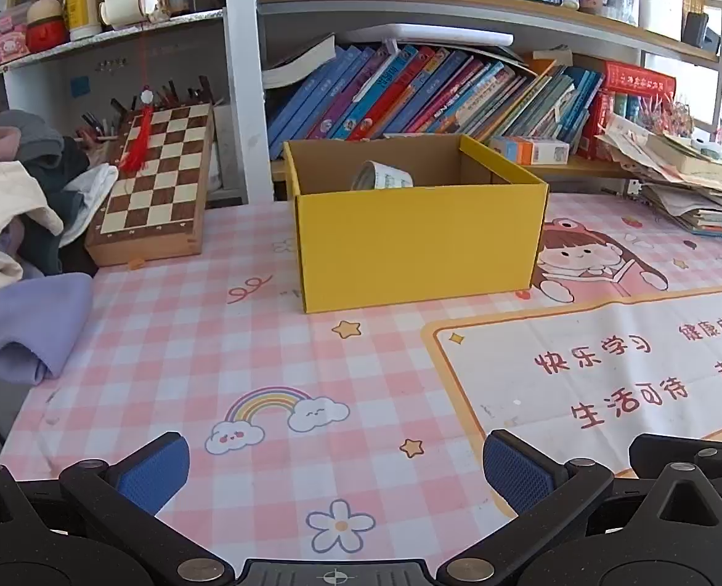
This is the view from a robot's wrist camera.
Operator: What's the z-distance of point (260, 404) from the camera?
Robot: 335 millimeters
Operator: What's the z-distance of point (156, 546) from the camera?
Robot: 60 millimeters
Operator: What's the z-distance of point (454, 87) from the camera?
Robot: 725 millimeters
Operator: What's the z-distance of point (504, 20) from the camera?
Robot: 709 millimeters
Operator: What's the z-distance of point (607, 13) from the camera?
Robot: 596 millimeters
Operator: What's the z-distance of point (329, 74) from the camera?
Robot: 692 millimeters
